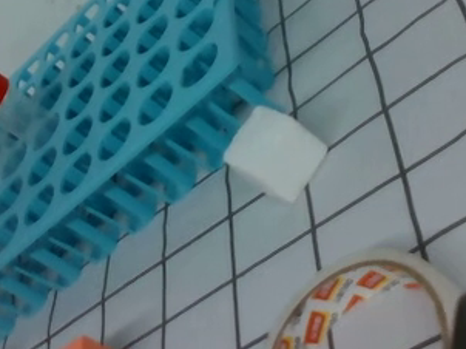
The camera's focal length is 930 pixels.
the white cube at (273, 150) est. width (centimetres) = 3.7
true distance the tape roll at (366, 275) to the white cube at (273, 150) (centimetres) = 7.9
the tape roll at (366, 275)/the white cube at (273, 150) closer to camera = tape roll
